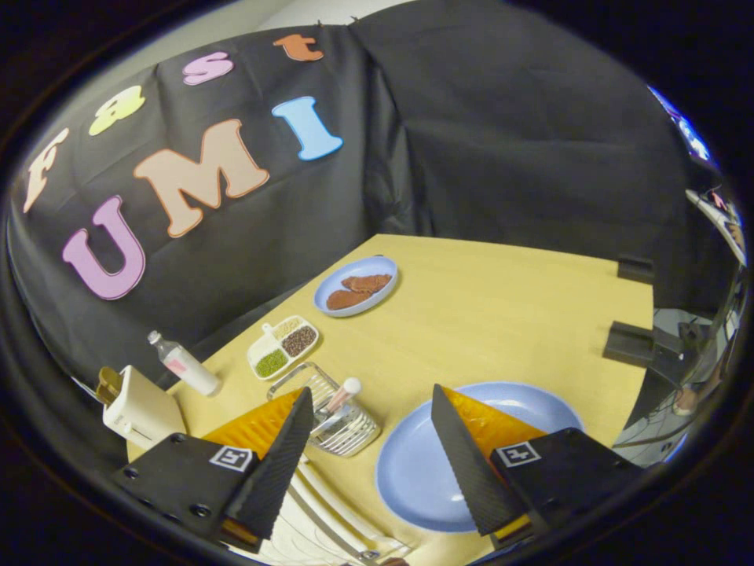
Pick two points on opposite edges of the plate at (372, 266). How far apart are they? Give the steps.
Actual size: about 21.7 cm
Edge pixels: (317, 307), (397, 267)
Size in pixels = sqrt((397 - 317)^2 + (307 - 267)^2) = 89 px
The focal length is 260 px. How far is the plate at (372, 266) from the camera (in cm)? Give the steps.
Depth = focal length * actual size / size in pixels = 260 * 21.7 / 89 = 63.4 cm
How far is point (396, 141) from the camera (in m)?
0.90
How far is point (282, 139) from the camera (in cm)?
65.9
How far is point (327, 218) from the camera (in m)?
0.87
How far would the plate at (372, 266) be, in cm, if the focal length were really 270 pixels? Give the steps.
Depth = focal length * actual size / size in pixels = 270 * 21.7 / 89 = 65.8 cm
